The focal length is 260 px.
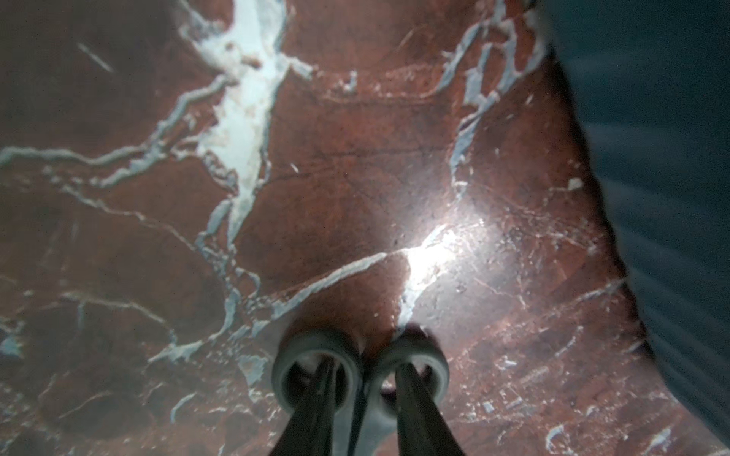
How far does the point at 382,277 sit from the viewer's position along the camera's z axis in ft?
0.282

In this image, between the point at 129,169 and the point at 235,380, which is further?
the point at 235,380

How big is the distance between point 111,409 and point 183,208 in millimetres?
83

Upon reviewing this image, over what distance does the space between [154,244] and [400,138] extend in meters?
0.077

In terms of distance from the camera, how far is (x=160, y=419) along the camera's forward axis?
0.321ft

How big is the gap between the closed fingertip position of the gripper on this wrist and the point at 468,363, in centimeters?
4.2

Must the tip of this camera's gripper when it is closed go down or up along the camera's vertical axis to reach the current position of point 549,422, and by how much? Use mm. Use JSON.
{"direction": "down", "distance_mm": 36}

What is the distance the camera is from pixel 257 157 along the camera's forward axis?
0.070 meters

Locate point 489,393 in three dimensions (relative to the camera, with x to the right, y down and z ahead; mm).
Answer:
(54, 68, 110)

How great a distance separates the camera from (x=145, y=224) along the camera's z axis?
0.073m

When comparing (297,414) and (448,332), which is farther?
(448,332)

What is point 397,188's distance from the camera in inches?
3.01

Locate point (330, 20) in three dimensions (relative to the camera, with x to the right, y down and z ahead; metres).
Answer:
(-0.008, -0.046, 0.061)

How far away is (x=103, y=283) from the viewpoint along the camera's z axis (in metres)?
0.078

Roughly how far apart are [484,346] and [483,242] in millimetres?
43

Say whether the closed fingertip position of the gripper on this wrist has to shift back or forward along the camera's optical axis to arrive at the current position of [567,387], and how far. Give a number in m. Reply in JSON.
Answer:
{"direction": "forward", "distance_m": 0.018}

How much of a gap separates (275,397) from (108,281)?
0.211 ft

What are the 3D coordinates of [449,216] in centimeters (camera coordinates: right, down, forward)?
(2.7, -0.3, 8.1)

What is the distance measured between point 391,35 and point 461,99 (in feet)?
0.079

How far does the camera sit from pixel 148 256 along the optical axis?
0.076 meters

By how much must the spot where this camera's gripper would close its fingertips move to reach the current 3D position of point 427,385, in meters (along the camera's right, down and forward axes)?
(0.024, 0.008, 0.004)

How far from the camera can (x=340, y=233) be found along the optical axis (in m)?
0.080

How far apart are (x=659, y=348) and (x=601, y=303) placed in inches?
0.83

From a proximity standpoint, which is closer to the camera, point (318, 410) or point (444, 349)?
point (318, 410)

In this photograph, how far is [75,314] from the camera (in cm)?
8.1
